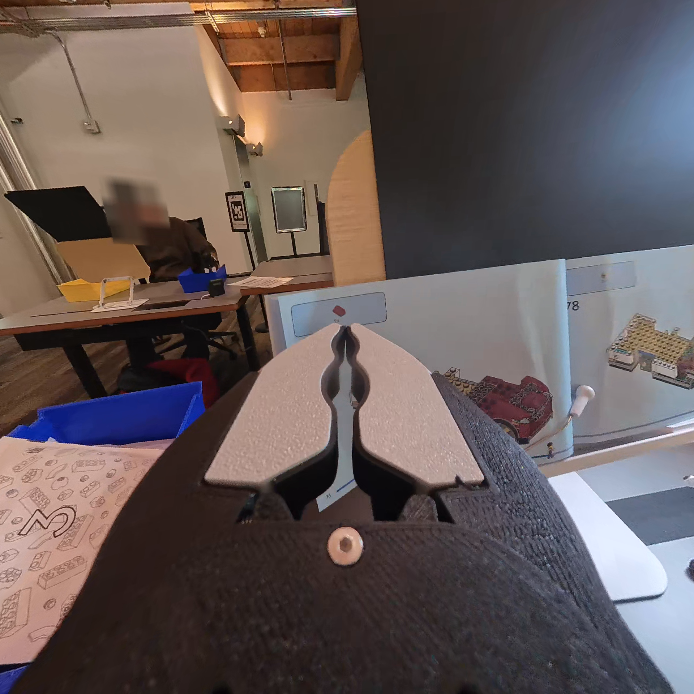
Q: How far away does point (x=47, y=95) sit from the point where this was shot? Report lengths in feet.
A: about 11 feet
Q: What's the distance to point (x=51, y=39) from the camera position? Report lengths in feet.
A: about 10 feet
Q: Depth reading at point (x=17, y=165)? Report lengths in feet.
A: about 11 feet
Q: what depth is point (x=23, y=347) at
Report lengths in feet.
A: about 5 feet
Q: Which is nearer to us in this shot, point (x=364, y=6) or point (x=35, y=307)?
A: point (x=364, y=6)
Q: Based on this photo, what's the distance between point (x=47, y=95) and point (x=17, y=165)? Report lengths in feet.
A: about 3 feet
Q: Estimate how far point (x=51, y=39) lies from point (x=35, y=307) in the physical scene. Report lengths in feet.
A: about 12 feet
